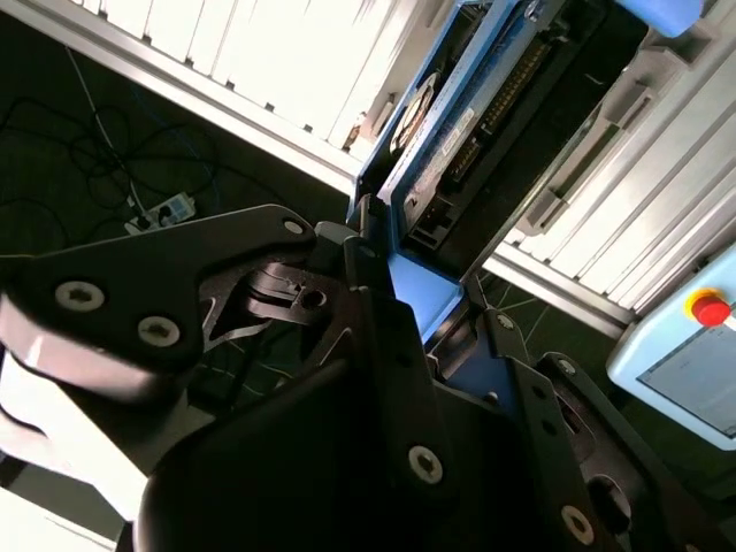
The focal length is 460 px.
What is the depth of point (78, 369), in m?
0.064
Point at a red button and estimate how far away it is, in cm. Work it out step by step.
Pixel: (711, 311)
Opposite edges: (699, 299), (723, 322)
Apparent span = √((723 − 699)² + (322 − 299)²) = 33 px
Actual span ≈ 3.0 cm
Distance from the camera = focal length × actual span ÷ apparent span = 460 × 3.0 ÷ 33 = 41.8 cm
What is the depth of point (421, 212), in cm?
13.6
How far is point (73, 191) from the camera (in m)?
1.364
